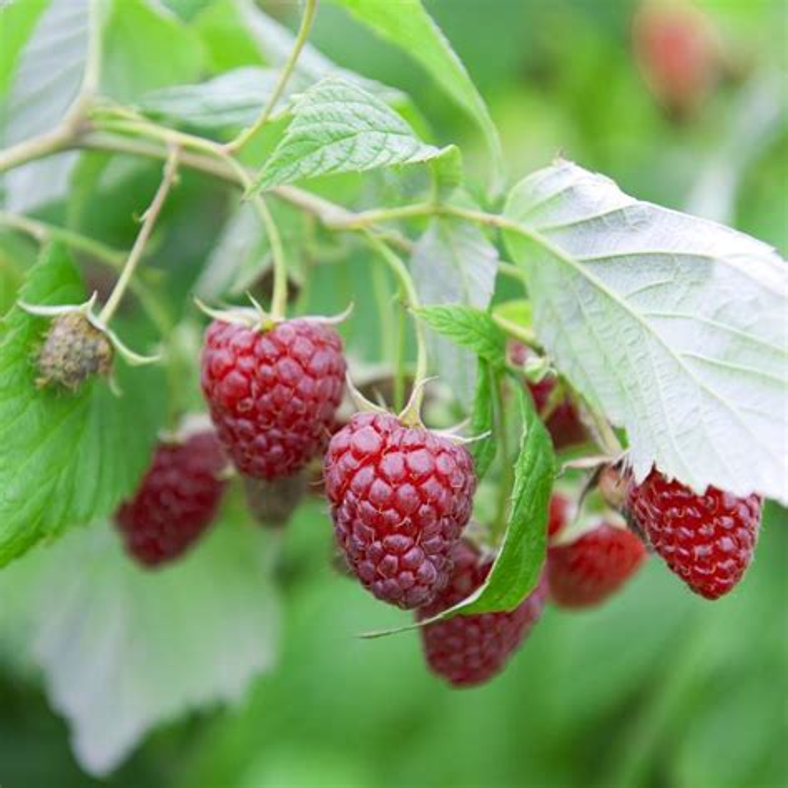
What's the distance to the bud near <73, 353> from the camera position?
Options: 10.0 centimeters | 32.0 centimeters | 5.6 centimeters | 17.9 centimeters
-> 32.0 centimeters
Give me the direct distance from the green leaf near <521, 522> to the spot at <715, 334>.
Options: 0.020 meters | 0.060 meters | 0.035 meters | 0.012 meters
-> 0.035 meters
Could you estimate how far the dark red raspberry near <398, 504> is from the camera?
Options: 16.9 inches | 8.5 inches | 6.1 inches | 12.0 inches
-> 12.0 inches
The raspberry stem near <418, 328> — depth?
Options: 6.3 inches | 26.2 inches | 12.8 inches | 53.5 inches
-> 12.8 inches
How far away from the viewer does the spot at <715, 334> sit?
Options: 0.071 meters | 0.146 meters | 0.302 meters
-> 0.302 meters
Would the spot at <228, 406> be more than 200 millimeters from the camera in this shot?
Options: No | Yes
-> Yes
